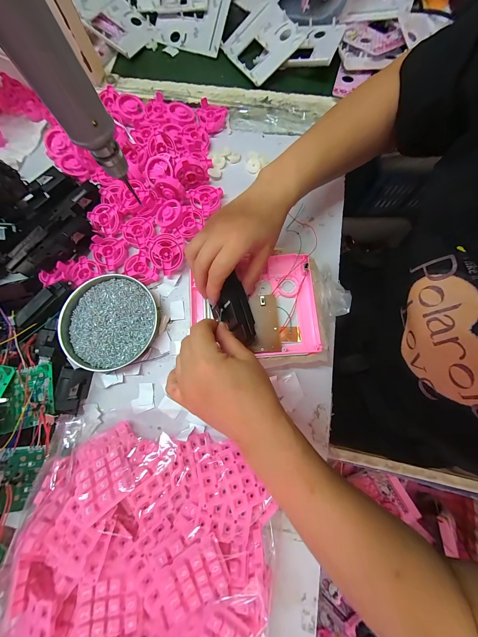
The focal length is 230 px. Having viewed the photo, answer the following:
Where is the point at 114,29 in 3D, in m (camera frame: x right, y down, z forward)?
(-0.250, -0.579, 0.452)

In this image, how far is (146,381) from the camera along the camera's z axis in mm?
319

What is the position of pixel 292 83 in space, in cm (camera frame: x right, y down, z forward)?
(10.1, -44.3, 42.6)

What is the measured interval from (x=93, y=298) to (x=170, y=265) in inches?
4.92

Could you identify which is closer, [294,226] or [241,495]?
[241,495]

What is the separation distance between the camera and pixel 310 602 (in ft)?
0.828

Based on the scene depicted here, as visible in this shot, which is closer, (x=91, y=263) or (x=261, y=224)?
(x=261, y=224)

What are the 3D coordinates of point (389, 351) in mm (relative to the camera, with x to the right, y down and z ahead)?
(202, 44, 304)

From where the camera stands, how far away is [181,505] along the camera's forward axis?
0.807 ft

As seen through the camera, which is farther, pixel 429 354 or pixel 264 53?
pixel 264 53

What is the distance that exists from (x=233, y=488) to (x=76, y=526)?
0.523ft

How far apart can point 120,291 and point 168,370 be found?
0.135 m

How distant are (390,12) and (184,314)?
2.203 feet

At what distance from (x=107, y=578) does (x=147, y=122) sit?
627 mm

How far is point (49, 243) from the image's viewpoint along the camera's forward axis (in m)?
0.329

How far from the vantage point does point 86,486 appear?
23.1 centimetres

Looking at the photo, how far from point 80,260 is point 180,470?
0.331 m

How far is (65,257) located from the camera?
0.338 metres

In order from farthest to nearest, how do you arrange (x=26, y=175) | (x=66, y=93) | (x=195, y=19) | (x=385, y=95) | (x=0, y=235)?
1. (x=195, y=19)
2. (x=26, y=175)
3. (x=0, y=235)
4. (x=385, y=95)
5. (x=66, y=93)

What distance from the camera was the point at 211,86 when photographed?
0.415 metres

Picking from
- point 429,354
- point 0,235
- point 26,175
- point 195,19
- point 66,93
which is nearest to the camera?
point 66,93

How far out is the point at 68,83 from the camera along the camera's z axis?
0.461ft

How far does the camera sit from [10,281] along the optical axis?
1.122 feet
